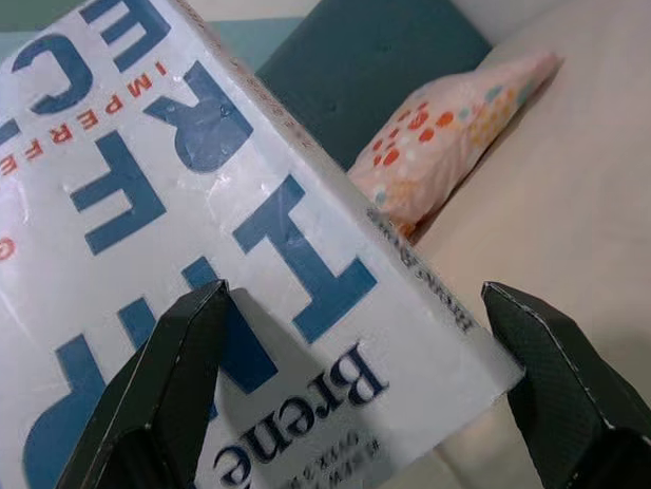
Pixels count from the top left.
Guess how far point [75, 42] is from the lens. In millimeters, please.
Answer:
159
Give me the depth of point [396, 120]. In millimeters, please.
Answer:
881
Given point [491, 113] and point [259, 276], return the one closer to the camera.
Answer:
point [259, 276]
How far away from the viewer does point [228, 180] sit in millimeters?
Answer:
120
